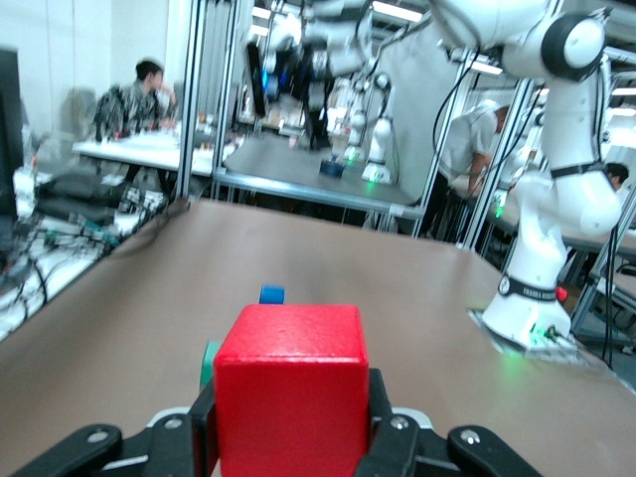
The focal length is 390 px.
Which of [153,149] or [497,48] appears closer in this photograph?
[497,48]

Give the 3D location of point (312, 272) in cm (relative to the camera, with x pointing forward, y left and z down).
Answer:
(109.0, 2.4, 8.5)

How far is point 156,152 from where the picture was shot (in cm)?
236.6

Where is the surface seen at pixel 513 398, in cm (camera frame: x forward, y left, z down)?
(72.4, -36.4, 29.6)

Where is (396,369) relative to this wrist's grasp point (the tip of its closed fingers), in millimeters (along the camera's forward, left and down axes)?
(577, -155, 182)

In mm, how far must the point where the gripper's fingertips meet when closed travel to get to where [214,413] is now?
43

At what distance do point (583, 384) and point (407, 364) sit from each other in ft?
1.324

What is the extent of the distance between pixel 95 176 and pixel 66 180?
13.2 centimetres

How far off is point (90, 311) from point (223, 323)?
243 millimetres

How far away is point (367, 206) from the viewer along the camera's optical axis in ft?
7.483

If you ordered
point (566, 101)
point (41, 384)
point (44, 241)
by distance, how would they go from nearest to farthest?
point (41, 384) → point (566, 101) → point (44, 241)

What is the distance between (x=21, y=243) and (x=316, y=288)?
696 millimetres

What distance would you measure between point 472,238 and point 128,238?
1.326 m

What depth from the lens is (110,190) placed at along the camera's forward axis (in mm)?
1248

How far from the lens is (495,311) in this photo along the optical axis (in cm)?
96.8

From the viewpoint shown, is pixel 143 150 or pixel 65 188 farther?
pixel 143 150

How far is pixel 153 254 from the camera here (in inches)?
38.95

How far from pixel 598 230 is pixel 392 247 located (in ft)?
2.376

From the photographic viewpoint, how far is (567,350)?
0.932 m

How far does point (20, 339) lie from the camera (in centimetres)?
60.7

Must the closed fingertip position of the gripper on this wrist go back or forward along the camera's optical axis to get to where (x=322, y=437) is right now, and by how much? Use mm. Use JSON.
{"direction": "back", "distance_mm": 41}

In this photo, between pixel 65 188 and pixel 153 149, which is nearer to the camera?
pixel 65 188

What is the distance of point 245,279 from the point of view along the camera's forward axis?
968mm

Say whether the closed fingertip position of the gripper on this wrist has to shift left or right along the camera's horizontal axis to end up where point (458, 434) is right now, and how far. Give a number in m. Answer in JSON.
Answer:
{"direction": "right", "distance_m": 0.049}

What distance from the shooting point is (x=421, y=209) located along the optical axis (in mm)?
2381

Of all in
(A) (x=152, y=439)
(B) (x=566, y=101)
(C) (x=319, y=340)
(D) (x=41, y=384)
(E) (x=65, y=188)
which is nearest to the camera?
(A) (x=152, y=439)

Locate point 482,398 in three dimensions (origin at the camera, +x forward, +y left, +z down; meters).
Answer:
(0.705, -0.298, 0.288)
